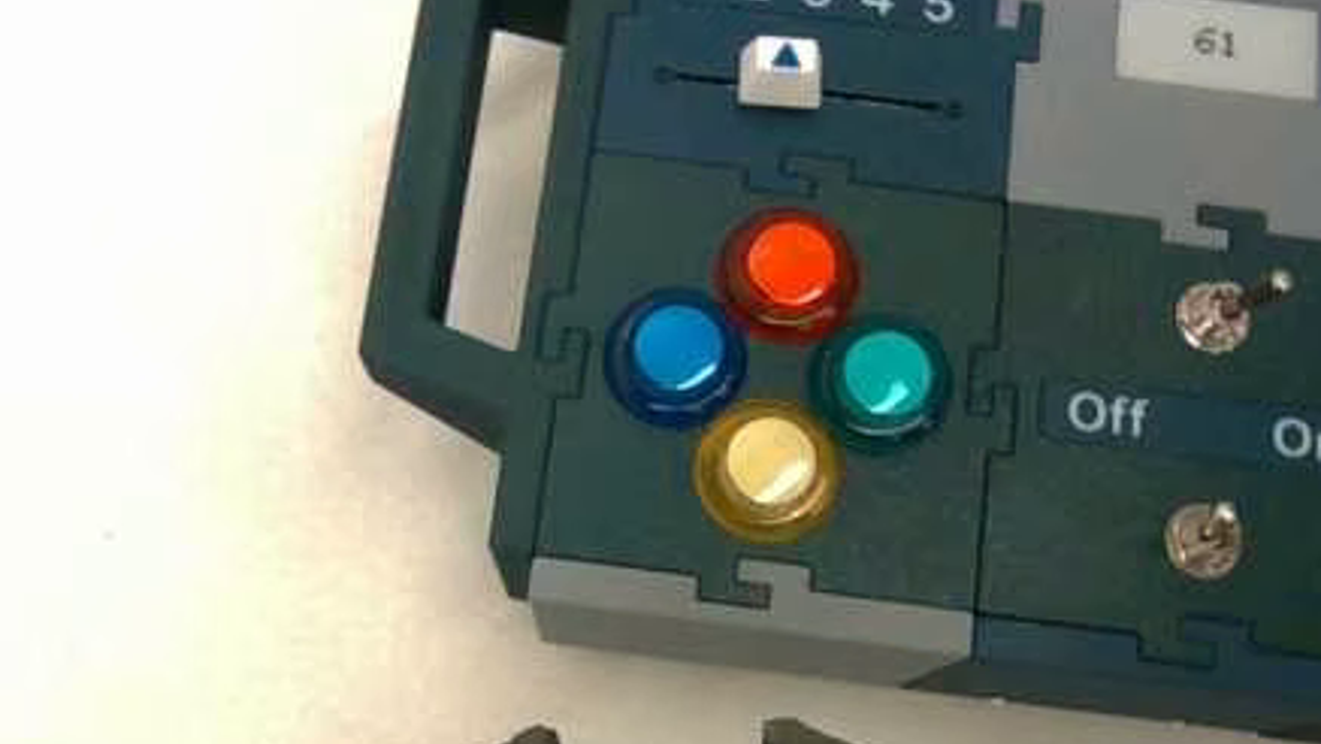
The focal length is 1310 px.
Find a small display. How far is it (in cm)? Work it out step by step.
Position in the image: (1222, 46)
Endpoints: (1117, 33), (1319, 55)
Apparent size = √((1319 - 1117)² + (55 - 33)²) = 203 px
Actual size ≈ 5.0 cm
Depth = focal length · actual size / apparent size = 1310 · 5.0 / 203 = 32.3 cm
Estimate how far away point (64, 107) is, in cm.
40.8
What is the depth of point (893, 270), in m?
0.310
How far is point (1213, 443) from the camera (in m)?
0.303
